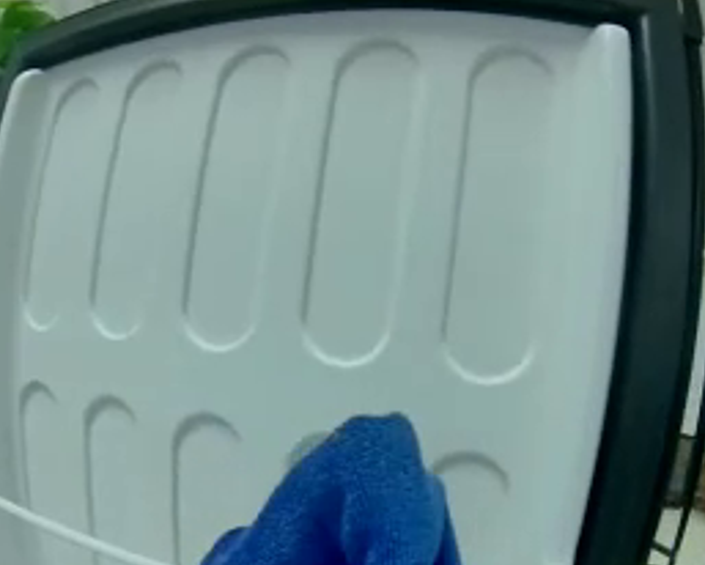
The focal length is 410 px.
straight-line distance point (352, 368) to the blue cloth near (333, 525) (centimetres): 8.5
sensor-to-blue cloth near (333, 525) distance (centimetres): 9.0
point (130, 133) distance from point (533, 300) (centimetres): 22.1
point (352, 368) z distance from camera (centimetres): 17.1
distant one of point (130, 133), point (272, 346): point (130, 133)
point (582, 91) camera range (centimetres): 16.2
depth at point (484, 278) (centimetres): 16.5
